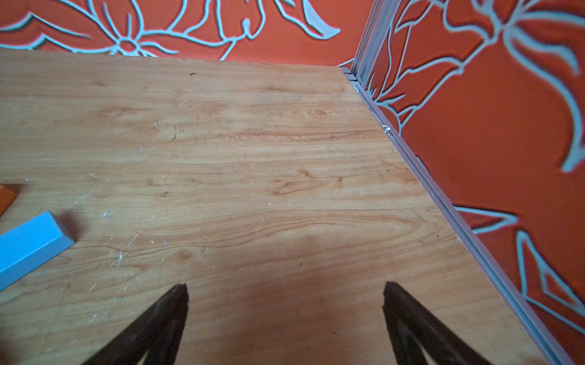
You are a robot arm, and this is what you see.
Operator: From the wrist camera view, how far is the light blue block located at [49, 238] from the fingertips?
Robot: 178 mm.
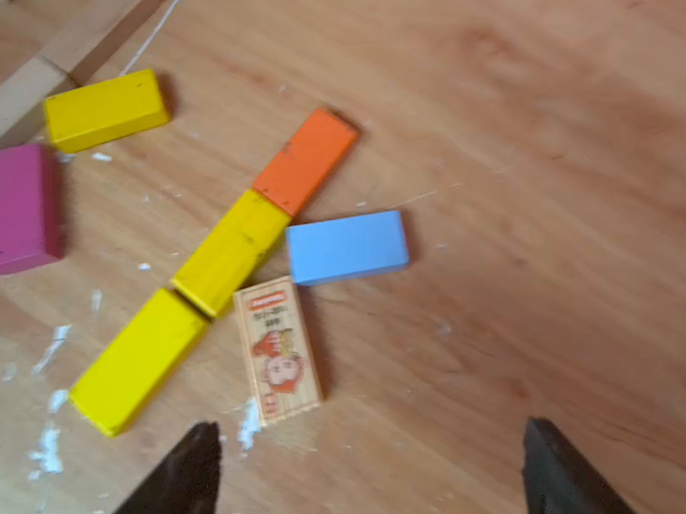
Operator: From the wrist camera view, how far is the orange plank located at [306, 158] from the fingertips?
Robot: 176 mm.
